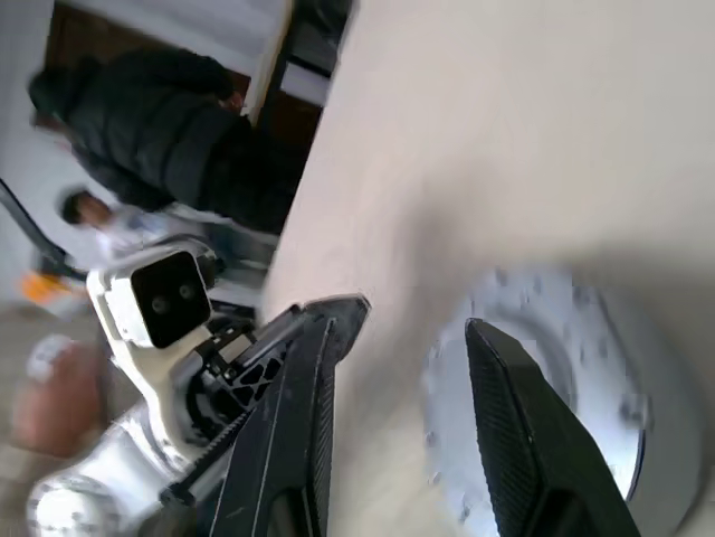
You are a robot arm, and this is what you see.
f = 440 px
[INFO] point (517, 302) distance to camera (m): 0.13
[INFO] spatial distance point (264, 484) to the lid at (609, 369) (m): 0.08
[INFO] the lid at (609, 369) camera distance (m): 0.10
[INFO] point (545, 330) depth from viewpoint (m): 0.12
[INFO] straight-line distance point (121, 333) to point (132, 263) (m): 0.03
